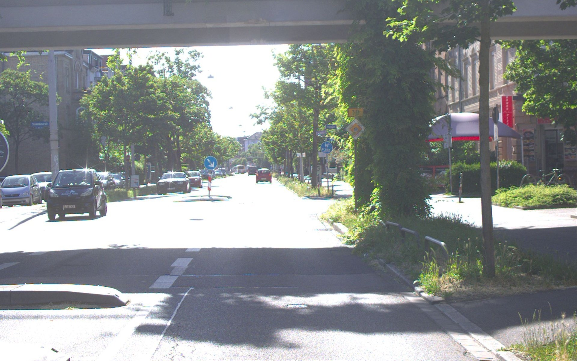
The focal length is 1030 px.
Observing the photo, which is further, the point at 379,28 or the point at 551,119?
the point at 551,119

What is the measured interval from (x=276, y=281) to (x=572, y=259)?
429cm

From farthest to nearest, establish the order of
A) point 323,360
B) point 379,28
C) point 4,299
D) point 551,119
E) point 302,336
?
1. point 551,119
2. point 379,28
3. point 4,299
4. point 302,336
5. point 323,360

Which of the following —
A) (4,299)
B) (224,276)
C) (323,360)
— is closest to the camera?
(323,360)

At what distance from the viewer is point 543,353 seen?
7.70 metres

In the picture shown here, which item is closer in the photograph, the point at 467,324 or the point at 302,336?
the point at 302,336

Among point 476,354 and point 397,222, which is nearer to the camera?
point 476,354

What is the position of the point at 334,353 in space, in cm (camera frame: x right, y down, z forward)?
(39, 144, 847)

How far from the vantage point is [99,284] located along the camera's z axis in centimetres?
1359

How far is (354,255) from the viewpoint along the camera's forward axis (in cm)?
1806

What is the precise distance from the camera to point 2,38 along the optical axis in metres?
25.9

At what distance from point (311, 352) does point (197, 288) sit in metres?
5.00

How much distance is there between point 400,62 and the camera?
69.9 ft

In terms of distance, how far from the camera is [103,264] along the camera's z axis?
16311 millimetres

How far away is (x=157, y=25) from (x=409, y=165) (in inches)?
246

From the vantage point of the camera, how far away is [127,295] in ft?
38.3

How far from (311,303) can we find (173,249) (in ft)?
26.4

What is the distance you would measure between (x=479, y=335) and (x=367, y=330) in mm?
1033

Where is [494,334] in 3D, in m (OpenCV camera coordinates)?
(1.85, 1.39, 9.14)

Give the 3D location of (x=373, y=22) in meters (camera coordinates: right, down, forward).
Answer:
(1.91, -3.35, 22.52)

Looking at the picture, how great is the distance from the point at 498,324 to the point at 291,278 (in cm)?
494

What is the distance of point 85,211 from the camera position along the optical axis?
32.3 metres

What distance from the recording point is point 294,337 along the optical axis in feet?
30.5
